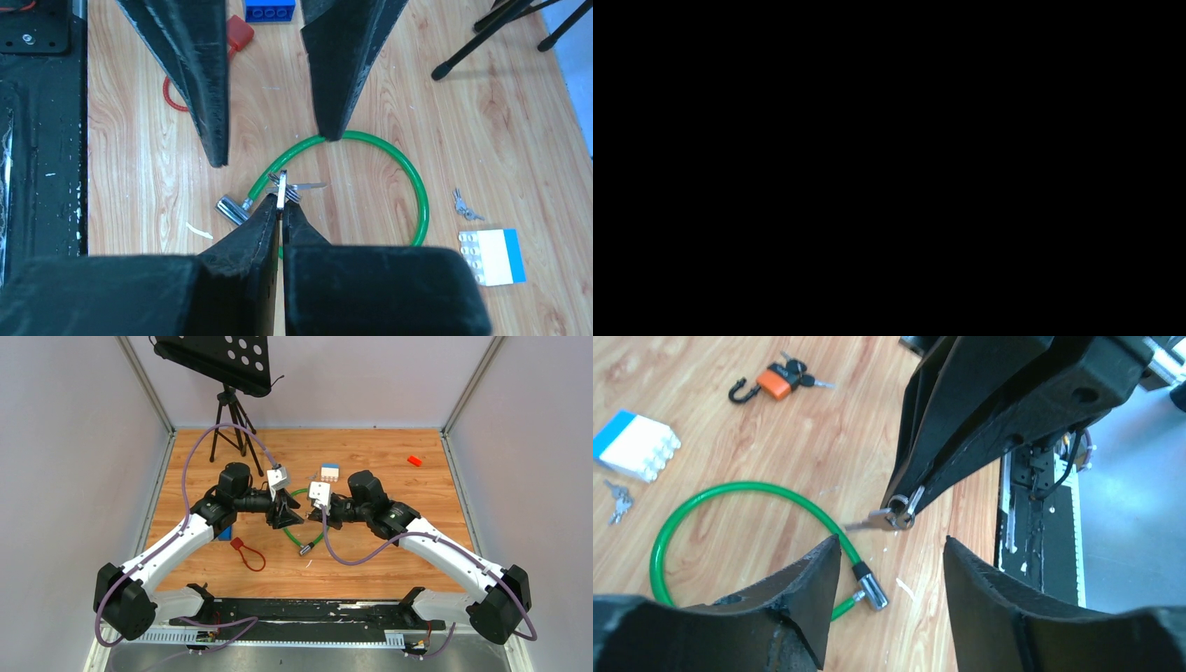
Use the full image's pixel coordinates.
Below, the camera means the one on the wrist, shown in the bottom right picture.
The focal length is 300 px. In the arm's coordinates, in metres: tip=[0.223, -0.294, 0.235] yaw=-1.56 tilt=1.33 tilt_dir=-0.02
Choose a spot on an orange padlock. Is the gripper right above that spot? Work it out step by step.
Orange padlock: pixel (776, 383)
Spot straight below the gripper: (864, 603)
Gap right in the image ≈ -0.140 m
Gap up in the image ≈ 0.287 m
Image right, in the arm's axes = (cos(yaw), sin(yaw)) = (cos(-1.56), sin(-1.56)) = (0.011, -1.000)
Image up, in the arm's axes = (-sin(yaw), cos(yaw)) = (1.000, 0.011)
Move = gap right × image right + gap up × image up = -0.140 × (0.011, -1.000) + 0.287 × (1.000, 0.011) = (0.285, 0.143) m
Target = tip + move = (0.223, -0.294) + (0.285, 0.143) = (0.508, -0.151) m
Distance to move = √(0.285² + 0.143²) = 0.319 m
Lined up (within 0.02 m)? 0.319 ≥ 0.02, so no
